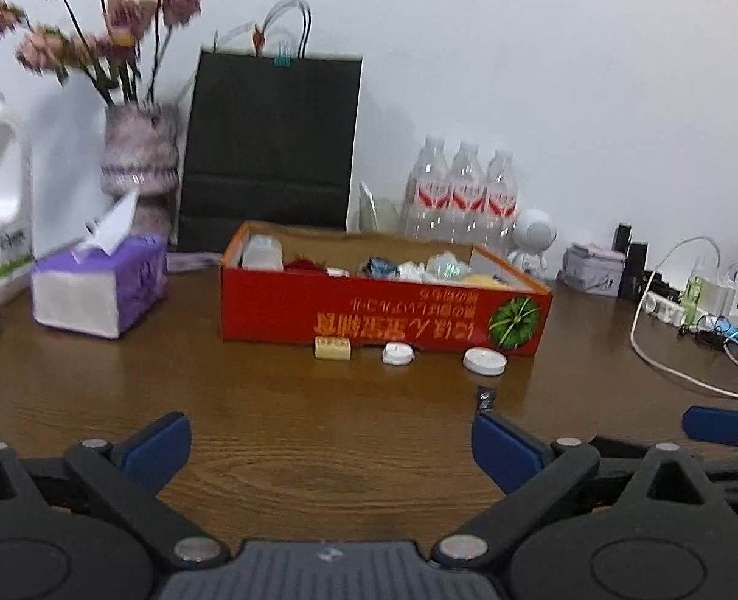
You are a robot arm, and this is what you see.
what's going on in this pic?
A gripper with blue-padded fingers faces a cluttered brown wooden table against a white wall, with an open red box of odds and ends in the middle.

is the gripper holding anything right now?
no, it's empty

From the camera, how far is the purple tissue box located at (99, 289)? Give it in meters.
The camera sees the purple tissue box located at (99, 289) at a depth of 0.353 metres.

How far off is the point located at (332, 348) from whoever took this picture? Give it in meters.
From the viewpoint of this photo, the point located at (332, 348) is 0.401 metres away.

What's the as-the-crow-flies distance from the round white lid located at (484, 362) to the purple tissue box located at (99, 289)? Give it in meters.
The vector from the round white lid located at (484, 362) to the purple tissue box located at (99, 289) has a length of 0.361 metres.

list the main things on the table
open red box, tissues, flower vase, black paper bag, plastic bottles, white figurine, white caps, cables

